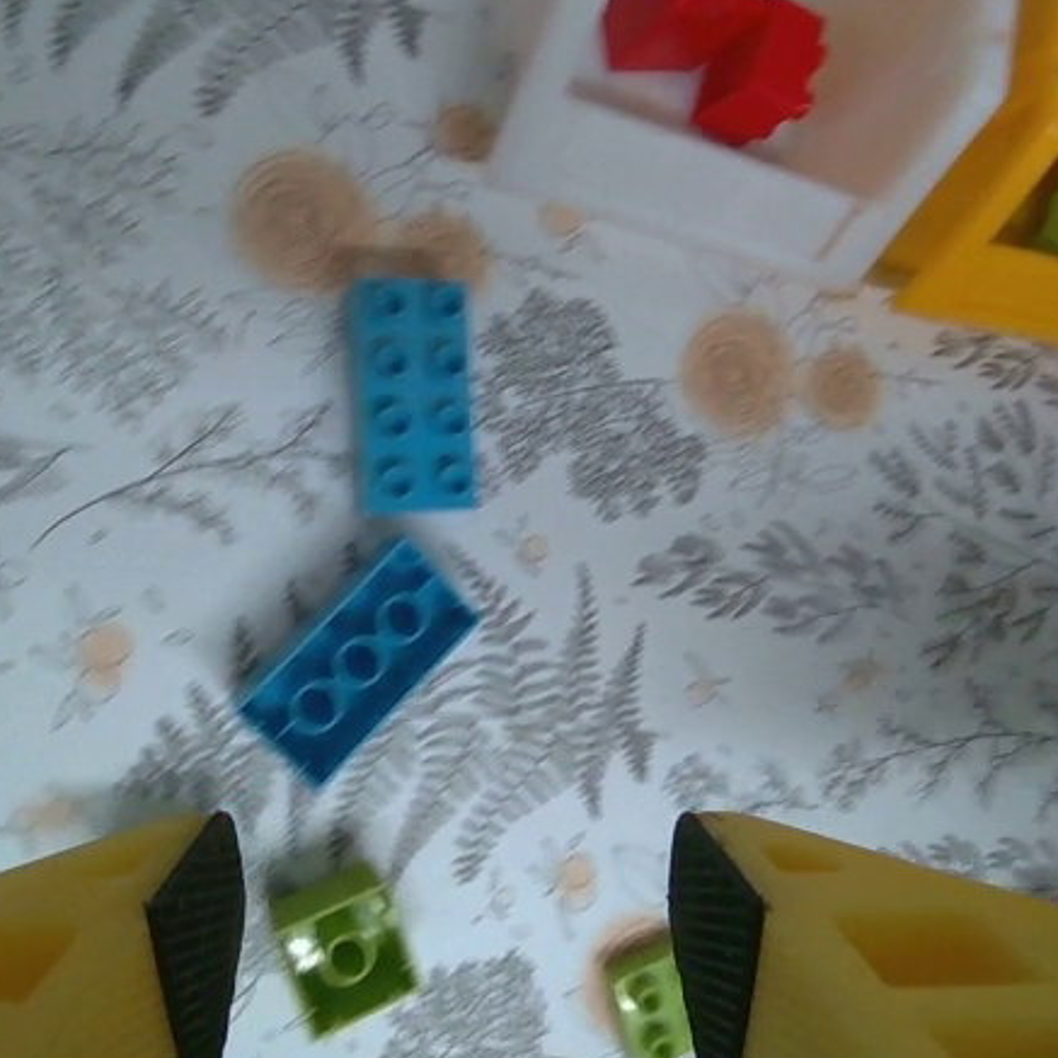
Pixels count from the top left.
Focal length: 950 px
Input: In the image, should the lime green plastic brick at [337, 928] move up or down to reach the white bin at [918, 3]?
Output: up
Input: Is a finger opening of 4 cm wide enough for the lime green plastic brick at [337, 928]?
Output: yes
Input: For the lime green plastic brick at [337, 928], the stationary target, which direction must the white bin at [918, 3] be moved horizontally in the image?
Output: left
